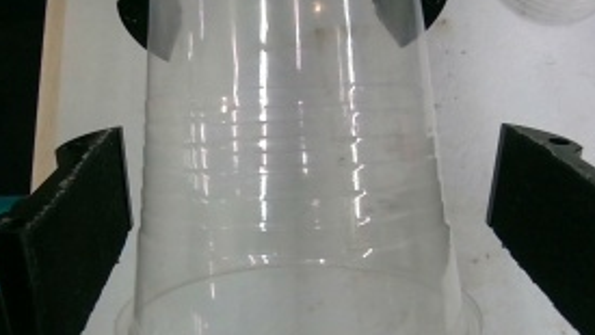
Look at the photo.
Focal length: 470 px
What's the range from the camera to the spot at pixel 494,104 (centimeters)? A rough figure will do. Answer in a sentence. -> From the viewpoint of this photo, the spot at pixel 494,104 is 25 centimeters away.
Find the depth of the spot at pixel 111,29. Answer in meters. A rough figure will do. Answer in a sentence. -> The distance between the lens and the spot at pixel 111,29 is 0.25 meters.
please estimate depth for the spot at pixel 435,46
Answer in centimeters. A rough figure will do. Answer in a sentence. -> The distance between the lens and the spot at pixel 435,46 is 26 centimeters.
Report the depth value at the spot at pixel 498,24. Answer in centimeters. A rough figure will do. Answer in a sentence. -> In camera coordinates, the spot at pixel 498,24 has a depth of 26 centimeters.
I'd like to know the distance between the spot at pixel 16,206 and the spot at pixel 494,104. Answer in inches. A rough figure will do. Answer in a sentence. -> The straight-line distance between the spot at pixel 16,206 and the spot at pixel 494,104 is 9 inches.
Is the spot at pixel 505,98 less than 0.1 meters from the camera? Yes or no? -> No.
